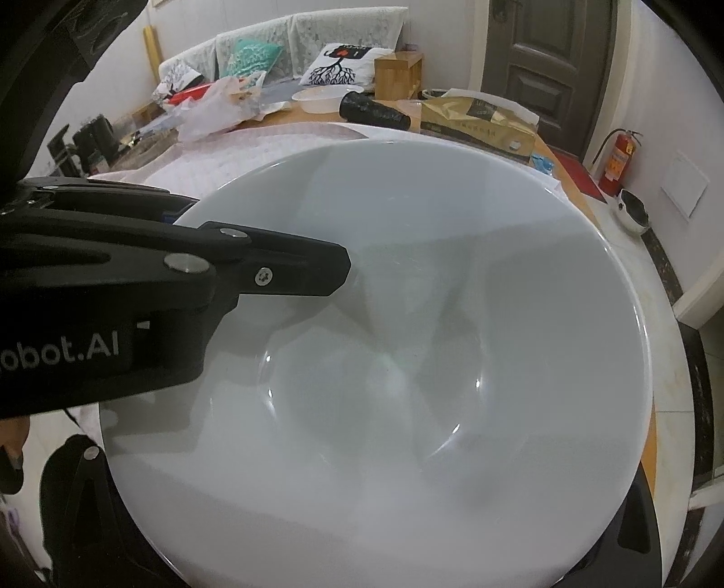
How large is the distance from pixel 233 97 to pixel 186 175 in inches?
7.00

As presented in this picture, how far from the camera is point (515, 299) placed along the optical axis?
8.3 cm

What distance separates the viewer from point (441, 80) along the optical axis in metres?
1.175

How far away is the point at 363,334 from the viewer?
0.106 meters

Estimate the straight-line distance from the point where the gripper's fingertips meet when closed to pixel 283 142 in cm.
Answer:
38.3

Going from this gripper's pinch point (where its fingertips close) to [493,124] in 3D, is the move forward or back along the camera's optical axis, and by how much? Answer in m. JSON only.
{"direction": "forward", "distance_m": 0.132}

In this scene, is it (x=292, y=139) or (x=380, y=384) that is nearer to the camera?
(x=380, y=384)

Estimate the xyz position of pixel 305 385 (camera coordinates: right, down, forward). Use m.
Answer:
(-0.021, 0.030, 0.103)

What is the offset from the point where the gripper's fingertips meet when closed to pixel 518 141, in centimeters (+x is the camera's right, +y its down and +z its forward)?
(19.3, -24.3, 12.9)

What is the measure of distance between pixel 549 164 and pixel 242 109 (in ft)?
1.705

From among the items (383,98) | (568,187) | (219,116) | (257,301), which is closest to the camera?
(257,301)

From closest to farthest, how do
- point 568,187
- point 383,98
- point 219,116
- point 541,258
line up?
1. point 541,258
2. point 568,187
3. point 219,116
4. point 383,98

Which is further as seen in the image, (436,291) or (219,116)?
(219,116)

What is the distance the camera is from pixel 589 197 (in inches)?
43.30

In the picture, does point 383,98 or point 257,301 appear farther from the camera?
point 383,98

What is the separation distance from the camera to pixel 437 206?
87 mm

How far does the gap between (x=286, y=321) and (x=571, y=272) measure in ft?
0.323

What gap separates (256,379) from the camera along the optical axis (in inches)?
3.87

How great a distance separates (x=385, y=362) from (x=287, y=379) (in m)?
0.038

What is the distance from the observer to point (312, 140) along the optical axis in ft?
1.147

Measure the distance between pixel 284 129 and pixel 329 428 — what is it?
451mm

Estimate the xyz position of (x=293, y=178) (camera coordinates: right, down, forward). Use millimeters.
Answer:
(-23, -44, 85)

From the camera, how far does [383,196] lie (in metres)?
0.091

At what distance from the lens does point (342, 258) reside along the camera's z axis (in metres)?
0.096

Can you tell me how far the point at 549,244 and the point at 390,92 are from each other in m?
1.035

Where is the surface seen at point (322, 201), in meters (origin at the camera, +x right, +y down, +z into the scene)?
(-0.014, -0.038, 0.092)

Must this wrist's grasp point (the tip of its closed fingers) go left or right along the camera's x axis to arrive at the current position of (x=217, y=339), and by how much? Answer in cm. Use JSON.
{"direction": "left", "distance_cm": 5.2}
